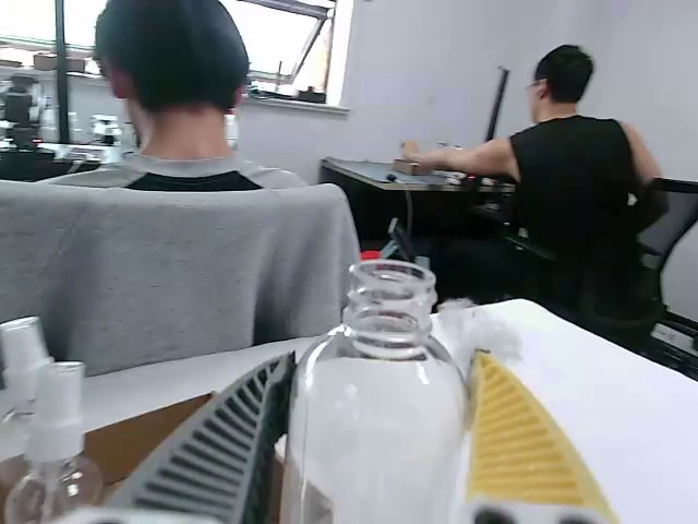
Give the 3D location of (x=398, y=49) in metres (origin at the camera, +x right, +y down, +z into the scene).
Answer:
(0.255, -1.134, 2.626)

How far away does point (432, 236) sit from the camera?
7.711 ft

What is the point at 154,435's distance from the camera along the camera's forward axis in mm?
363

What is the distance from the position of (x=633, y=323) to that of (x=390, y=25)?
6.121 feet

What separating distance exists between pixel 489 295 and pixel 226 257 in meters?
1.617

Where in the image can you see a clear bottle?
(376, 415)

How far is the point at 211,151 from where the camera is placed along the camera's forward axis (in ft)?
2.122

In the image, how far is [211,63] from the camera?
0.607 metres

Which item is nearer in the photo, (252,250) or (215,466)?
(215,466)

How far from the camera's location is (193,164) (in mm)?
625

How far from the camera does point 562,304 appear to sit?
1.723 m

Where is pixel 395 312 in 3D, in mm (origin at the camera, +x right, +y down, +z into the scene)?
(10, 11, 112)

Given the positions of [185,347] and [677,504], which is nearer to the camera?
[677,504]

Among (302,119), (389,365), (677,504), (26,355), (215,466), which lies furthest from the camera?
(302,119)

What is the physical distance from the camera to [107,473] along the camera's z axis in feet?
1.134

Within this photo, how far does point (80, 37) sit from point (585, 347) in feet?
6.923

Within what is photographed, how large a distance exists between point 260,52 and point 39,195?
2.166m

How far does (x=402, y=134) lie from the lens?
2.796 metres
